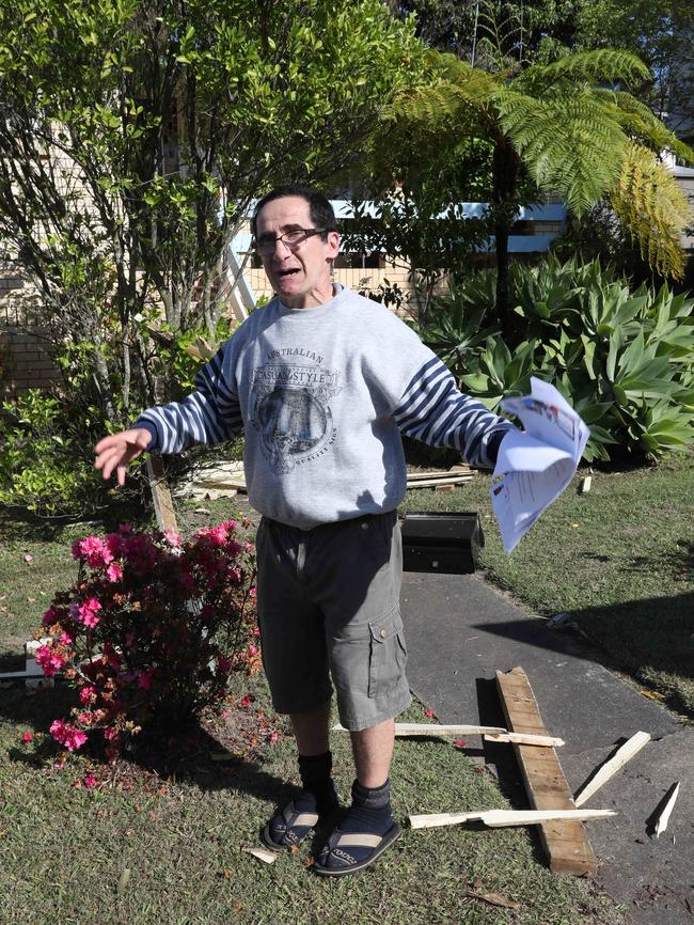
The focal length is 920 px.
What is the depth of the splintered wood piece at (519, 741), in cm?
374.2
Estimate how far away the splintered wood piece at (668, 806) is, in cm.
326.3
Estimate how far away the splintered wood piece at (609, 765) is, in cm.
361.8
